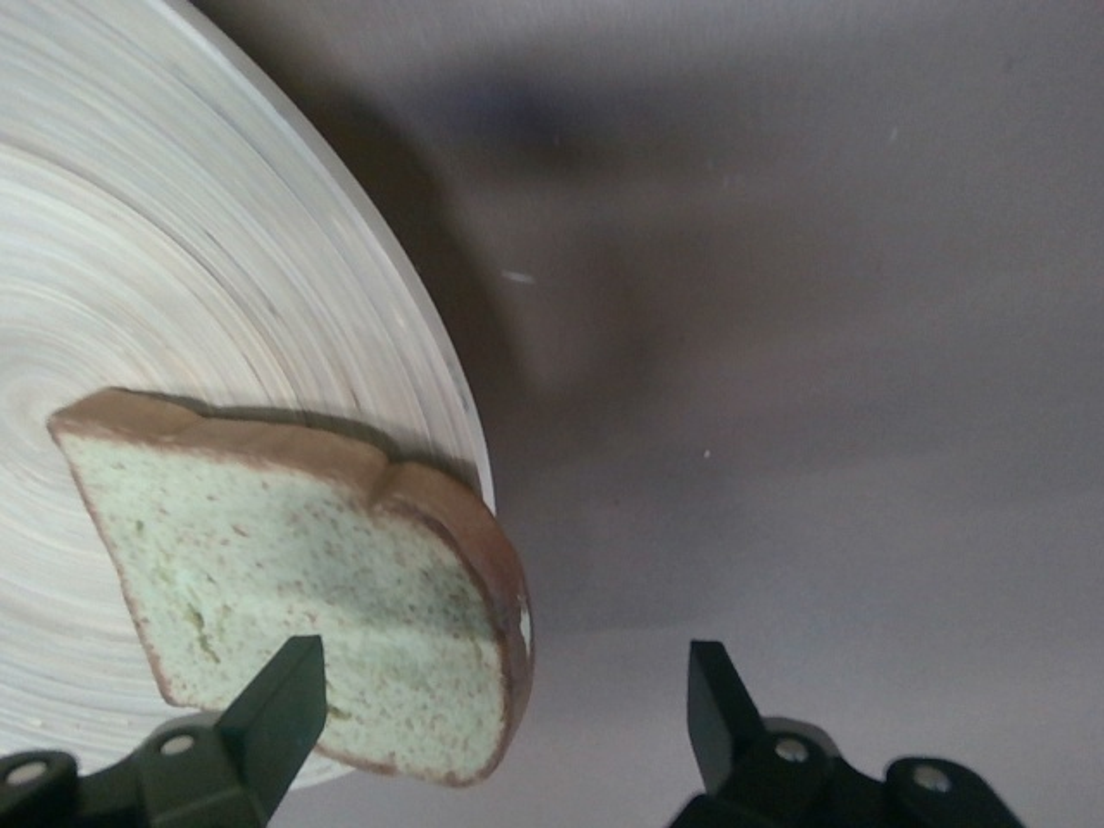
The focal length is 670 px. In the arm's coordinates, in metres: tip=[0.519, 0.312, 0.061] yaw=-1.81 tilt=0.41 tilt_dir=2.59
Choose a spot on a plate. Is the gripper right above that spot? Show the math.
Plate: pixel (194, 250)
Spot straight below the gripper: (512, 659)
Offset right in the picture ≈ -0.087 m
Offset up in the picture ≈ 0.087 m
Picture right, in the arm's axes = (cos(yaw), sin(yaw)) = (cos(-1.81), sin(-1.81)) = (-0.237, -0.972)
Picture up, in the arm's axes = (-sin(yaw), cos(yaw)) = (0.972, -0.237)
Move = offset right × picture right + offset up × picture up = -0.087 × (-0.237, -0.972) + 0.087 × (0.972, -0.237) = (0.105, 0.064) m
Goal = tip + move = (0.519, 0.312) + (0.105, 0.064) = (0.624, 0.376) m
Distance to move = √(0.105² + 0.064²) = 0.123 m
Lined up (within 0.02 m)? 0.123 ≥ 0.02, so no
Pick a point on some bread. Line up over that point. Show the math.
Bread: pixel (250, 535)
Spot straight below the gripper: (512, 659)
Offset right in the picture ≈ -0.069 m
Offset up in the picture ≈ 0.023 m
Picture right, in the arm's axes = (cos(yaw), sin(yaw)) = (cos(-1.81), sin(-1.81)) = (-0.237, -0.972)
Picture up, in the arm's axes = (-sin(yaw), cos(yaw)) = (0.972, -0.237)
Move = offset right × picture right + offset up × picture up = -0.069 × (-0.237, -0.972) + 0.023 × (0.972, -0.237) = (0.039, 0.062) m
Goal = tip + move = (0.519, 0.312) + (0.039, 0.062) = (0.558, 0.374) m
Distance to move = √(0.039² + 0.062²) = 0.073 m
Lined up before the move (within 0.02 m)? 0.073 ≥ 0.02, so no
